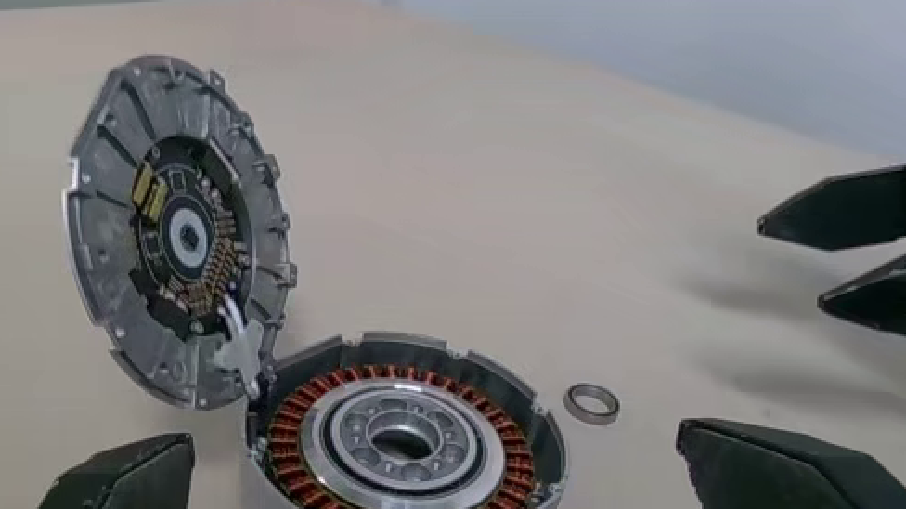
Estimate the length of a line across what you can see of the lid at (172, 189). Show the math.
Actual size ≈ 8.5 cm
Endpoints: (152, 57), (206, 407)
Apparent size = sqrt((206 - 152)^2 + (407 - 57)^2) = 354 px
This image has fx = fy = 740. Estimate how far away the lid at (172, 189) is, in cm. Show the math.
Depth = focal length * actual size / apparent size = 740 * 8.5 / 354 = 17.8 cm
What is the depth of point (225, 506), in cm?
20.5
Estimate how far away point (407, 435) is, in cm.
20.1
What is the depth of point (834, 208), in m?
0.280
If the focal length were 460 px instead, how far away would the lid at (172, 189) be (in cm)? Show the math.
Depth = focal length * actual size / apparent size = 460 * 8.5 / 354 = 11.0 cm
